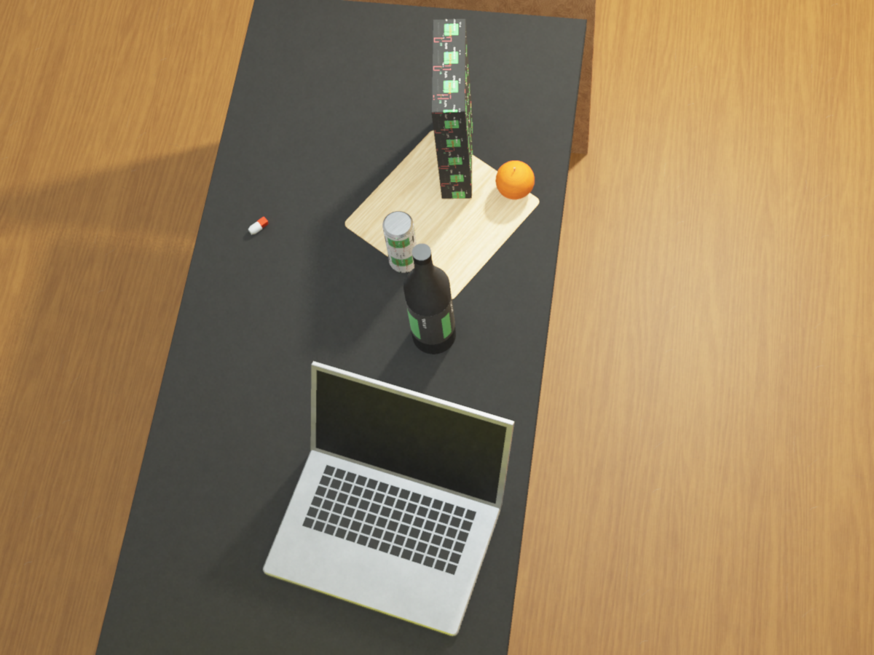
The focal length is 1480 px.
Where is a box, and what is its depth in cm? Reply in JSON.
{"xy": [451, 108], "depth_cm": 242.9}
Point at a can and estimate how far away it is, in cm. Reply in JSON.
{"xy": [400, 240], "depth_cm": 251.1}
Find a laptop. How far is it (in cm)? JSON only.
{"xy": [393, 500], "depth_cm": 242.9}
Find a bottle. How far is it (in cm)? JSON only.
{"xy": [429, 303], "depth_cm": 238.1}
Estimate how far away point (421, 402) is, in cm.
230.6
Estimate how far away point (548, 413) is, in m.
3.154
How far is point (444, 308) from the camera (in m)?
2.418
